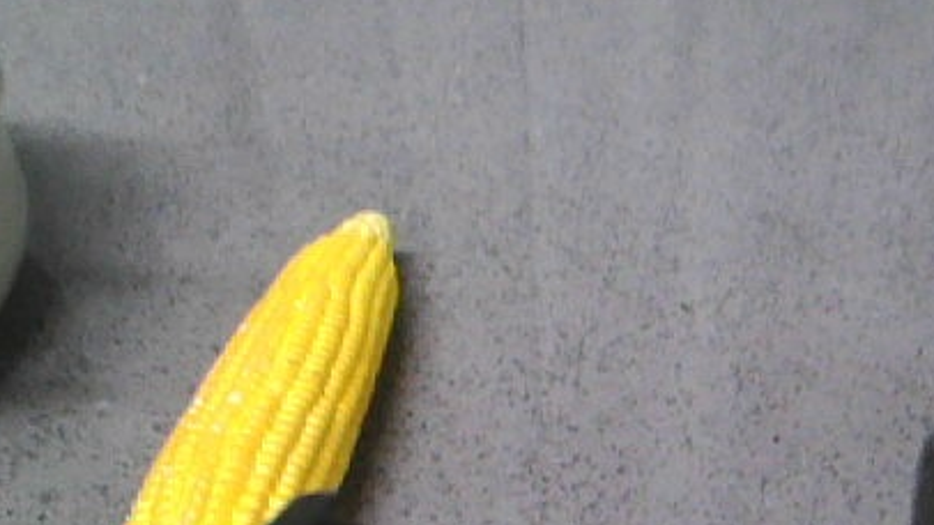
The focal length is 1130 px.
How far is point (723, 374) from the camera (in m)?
0.41
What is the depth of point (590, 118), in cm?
55.6
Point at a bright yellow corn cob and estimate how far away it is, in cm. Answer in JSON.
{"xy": [263, 436], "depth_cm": 32.5}
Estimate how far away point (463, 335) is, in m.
0.43
